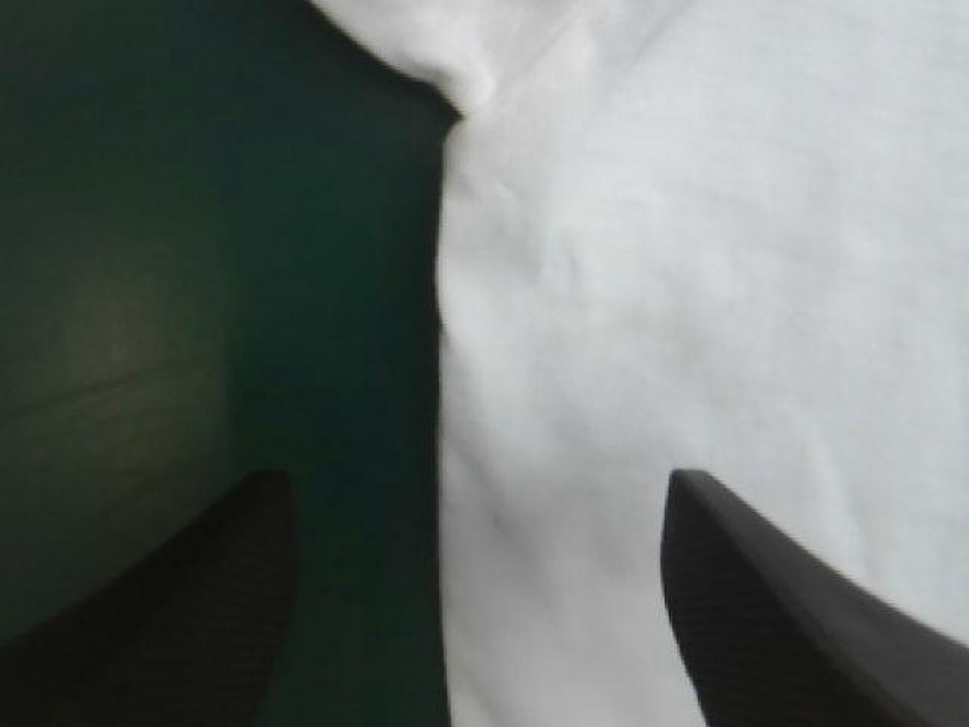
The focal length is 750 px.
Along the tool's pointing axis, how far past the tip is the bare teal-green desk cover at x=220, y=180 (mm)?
34
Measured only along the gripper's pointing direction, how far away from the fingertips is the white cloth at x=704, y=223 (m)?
0.036
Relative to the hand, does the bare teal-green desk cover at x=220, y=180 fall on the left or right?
left
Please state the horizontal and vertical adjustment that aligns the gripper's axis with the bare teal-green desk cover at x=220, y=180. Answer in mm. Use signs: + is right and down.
(-47, -49)
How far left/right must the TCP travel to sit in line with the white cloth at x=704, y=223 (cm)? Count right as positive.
+4.1
